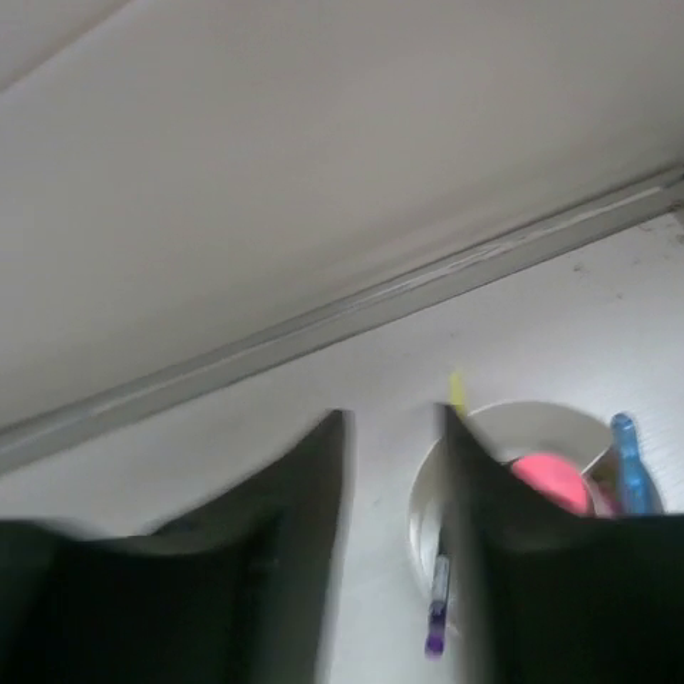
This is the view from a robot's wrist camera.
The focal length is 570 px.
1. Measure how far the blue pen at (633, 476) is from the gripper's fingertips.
about 8.5 in
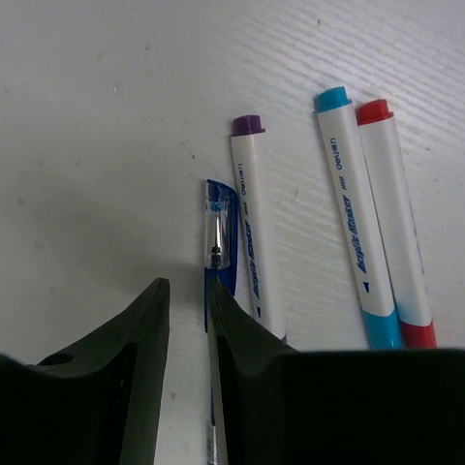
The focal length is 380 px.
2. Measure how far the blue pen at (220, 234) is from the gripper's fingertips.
about 1.0 in
